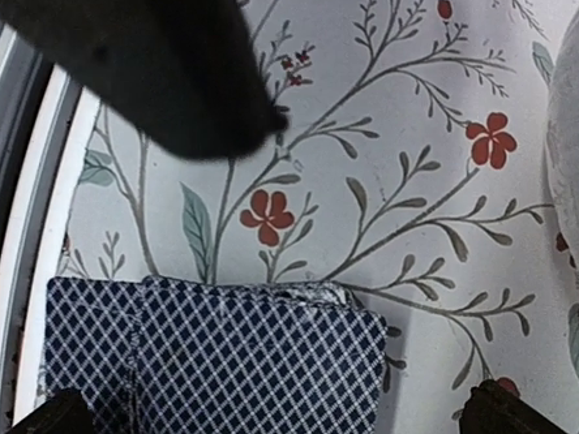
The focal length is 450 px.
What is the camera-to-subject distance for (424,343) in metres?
0.13

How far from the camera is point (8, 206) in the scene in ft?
0.50

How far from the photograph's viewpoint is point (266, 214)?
0.439 feet

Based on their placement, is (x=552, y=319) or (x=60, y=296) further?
(x=552, y=319)

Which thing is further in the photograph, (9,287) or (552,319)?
(9,287)

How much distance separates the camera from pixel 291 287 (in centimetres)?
12.5

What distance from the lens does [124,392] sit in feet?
0.34

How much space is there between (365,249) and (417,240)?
0.02 m

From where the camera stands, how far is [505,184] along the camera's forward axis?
0.13 metres

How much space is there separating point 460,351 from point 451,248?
0.03 metres

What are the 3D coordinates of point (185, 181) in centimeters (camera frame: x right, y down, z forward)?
(-3.2, -1.1, 13.6)

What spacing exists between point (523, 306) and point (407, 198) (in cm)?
5.3

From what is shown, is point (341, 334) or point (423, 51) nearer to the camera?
point (341, 334)

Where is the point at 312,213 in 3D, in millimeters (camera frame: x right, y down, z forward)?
(7, -1, 134)

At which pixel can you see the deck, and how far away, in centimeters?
(244, 387), 10.3 centimeters

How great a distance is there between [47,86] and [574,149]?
0.571 feet

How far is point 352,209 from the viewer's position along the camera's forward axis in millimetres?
134

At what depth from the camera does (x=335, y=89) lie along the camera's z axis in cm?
13.8
